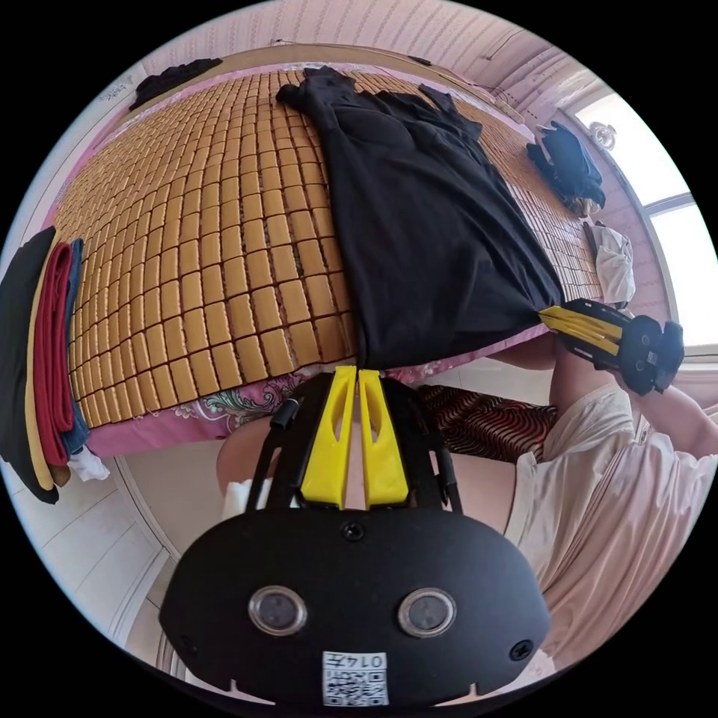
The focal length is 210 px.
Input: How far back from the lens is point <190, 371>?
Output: 16.8cm
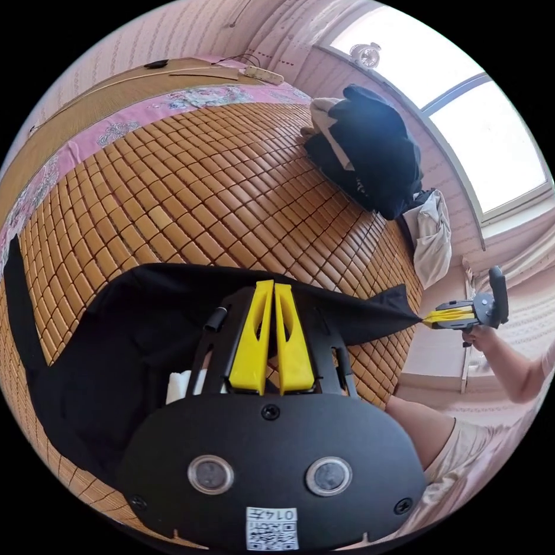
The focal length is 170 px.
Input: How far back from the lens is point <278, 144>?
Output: 35.0cm
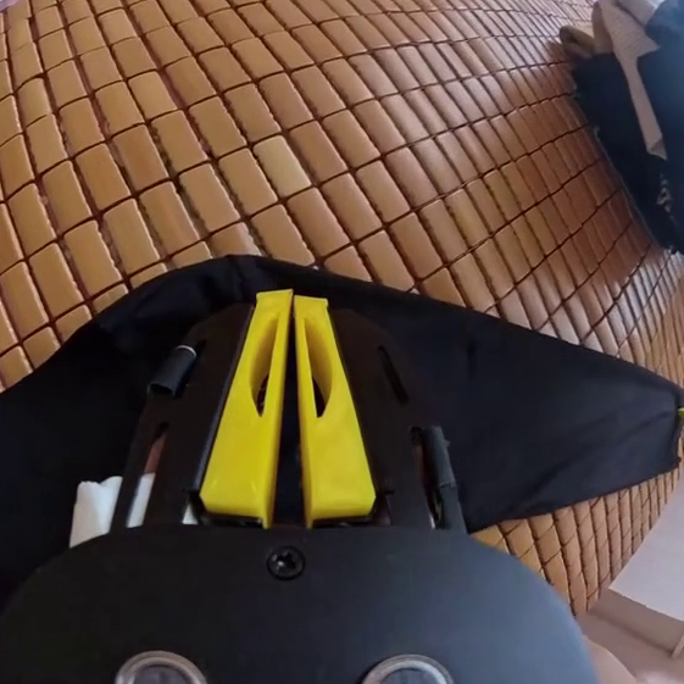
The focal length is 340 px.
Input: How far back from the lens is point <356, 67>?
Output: 21.0cm
